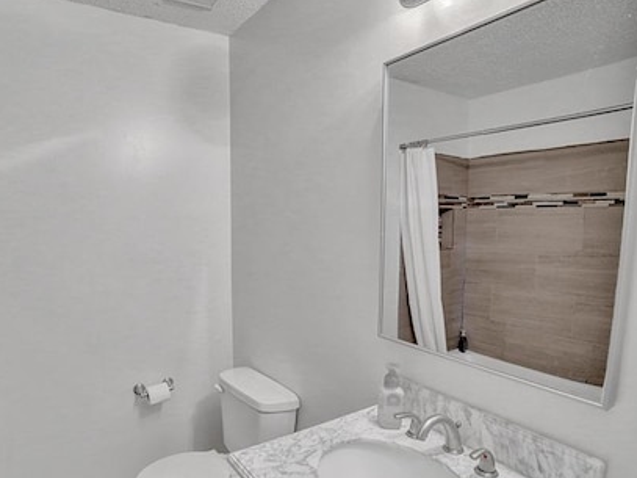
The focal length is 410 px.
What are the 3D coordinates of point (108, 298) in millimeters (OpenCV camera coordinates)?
(-1007, 285, 1856)

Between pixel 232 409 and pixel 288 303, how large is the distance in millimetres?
590

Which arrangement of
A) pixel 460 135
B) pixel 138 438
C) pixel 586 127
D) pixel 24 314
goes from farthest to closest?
1. pixel 138 438
2. pixel 24 314
3. pixel 460 135
4. pixel 586 127

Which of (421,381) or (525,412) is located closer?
(525,412)

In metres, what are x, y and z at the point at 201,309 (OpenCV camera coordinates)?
(-0.64, 0.38, 2.13)

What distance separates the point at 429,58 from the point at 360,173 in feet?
1.28

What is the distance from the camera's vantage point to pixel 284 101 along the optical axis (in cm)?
180

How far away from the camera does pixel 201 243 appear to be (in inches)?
83.5

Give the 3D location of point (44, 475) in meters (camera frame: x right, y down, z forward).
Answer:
(-1.28, 1.10, 1.71)

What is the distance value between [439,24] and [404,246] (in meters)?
0.61

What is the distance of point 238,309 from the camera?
217 cm

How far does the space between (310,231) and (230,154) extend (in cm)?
79

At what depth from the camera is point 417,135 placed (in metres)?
1.30

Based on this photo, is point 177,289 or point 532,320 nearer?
point 532,320

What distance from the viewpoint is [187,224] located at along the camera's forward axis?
2.07m

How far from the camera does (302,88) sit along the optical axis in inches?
66.7

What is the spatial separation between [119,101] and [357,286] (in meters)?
1.38

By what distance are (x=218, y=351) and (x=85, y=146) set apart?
1.22 metres

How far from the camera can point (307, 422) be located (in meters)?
1.69

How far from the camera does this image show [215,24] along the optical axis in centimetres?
204

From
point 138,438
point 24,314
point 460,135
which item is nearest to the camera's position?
point 460,135

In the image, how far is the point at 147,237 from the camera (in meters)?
1.96

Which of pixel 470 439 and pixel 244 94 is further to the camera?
pixel 244 94
